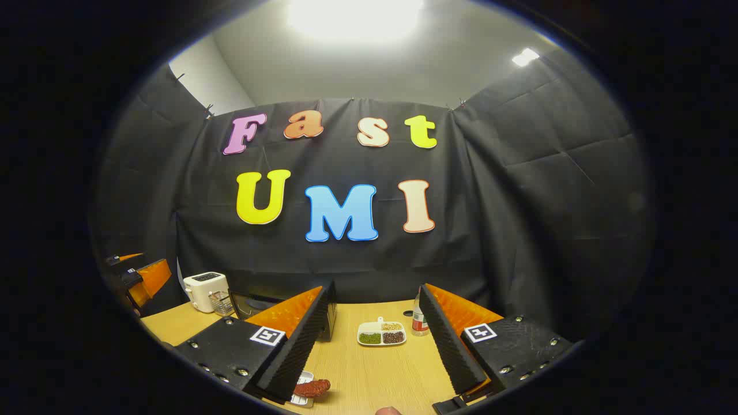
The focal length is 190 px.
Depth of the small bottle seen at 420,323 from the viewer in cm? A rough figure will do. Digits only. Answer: 44
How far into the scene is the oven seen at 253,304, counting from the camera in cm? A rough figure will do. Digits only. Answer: 41
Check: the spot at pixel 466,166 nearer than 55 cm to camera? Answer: no
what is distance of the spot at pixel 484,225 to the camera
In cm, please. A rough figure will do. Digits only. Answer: 80
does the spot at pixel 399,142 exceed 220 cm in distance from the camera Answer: no
